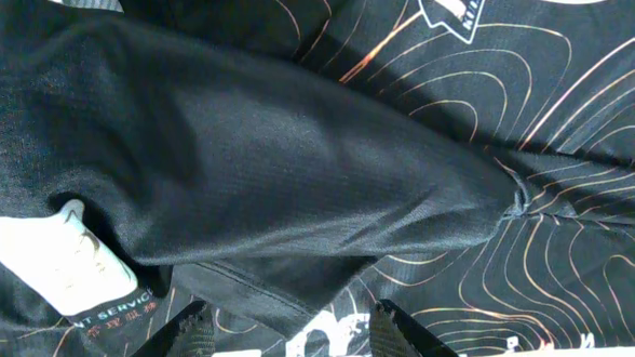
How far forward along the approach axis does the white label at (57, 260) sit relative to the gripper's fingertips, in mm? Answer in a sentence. The gripper's remaining advance to be level with the white label at (57, 260) is 12 mm.
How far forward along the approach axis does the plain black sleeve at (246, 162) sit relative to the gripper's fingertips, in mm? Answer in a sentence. The gripper's remaining advance to be level with the plain black sleeve at (246, 162) is 42 mm.
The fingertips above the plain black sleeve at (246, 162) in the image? No.
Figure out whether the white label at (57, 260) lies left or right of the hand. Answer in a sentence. Measured against the claw, the white label at (57, 260) lies left.
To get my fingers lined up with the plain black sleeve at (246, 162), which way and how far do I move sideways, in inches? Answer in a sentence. The lateral move that lines the hand up with the plain black sleeve at (246, 162) is 0.6 in to the left.
